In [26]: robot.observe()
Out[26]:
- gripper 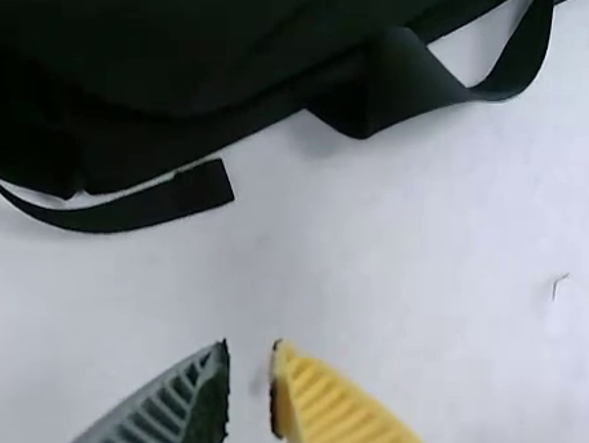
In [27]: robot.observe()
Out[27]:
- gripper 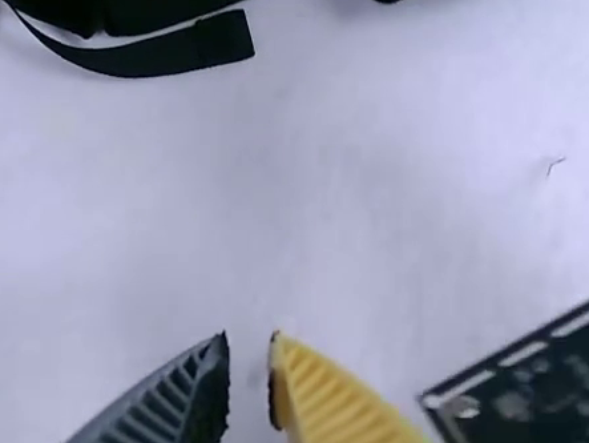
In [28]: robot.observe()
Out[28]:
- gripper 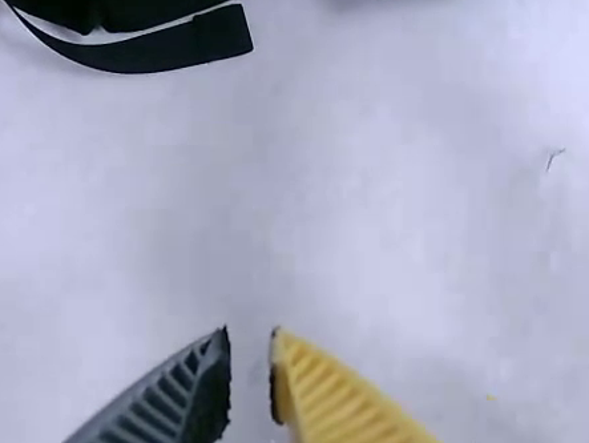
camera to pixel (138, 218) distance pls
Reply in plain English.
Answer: Close to 10.0 in.
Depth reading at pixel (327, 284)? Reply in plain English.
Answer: The camera is 9.6 in from pixel (327, 284).
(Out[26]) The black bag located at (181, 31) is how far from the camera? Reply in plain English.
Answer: About 8.1 in.
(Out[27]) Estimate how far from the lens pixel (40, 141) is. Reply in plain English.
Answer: Roughly 10.5 in.
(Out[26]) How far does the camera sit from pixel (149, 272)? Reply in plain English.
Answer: That's 10.1 in.
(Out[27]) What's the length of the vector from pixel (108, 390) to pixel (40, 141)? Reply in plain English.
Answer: They're about 4.5 in apart.
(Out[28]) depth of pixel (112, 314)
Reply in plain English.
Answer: The camera is 9.5 in from pixel (112, 314).
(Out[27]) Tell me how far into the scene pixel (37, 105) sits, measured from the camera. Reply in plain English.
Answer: Around 10.7 in.
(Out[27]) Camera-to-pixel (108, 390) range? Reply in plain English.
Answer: 9.1 in from the camera.
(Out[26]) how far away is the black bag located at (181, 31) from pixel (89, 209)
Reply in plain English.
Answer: I get 4.0 in.
